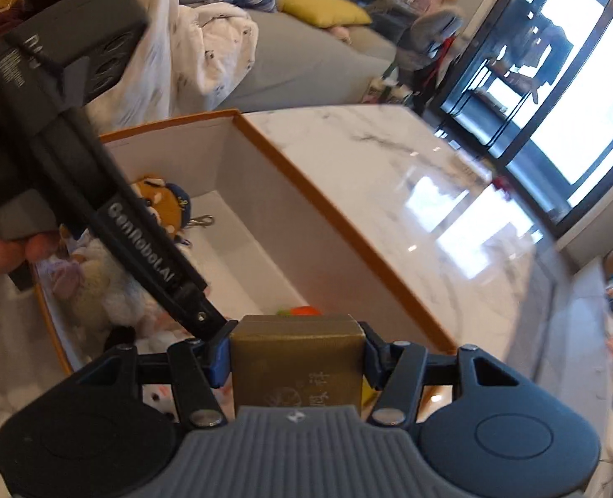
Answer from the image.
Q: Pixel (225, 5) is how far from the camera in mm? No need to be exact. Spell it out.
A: Seven hundred fourteen millimetres
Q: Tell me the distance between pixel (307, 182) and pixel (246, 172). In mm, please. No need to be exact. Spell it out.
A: Eighty-three millimetres
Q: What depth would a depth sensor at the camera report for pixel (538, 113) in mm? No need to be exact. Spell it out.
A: One thousand seven hundred eighty millimetres
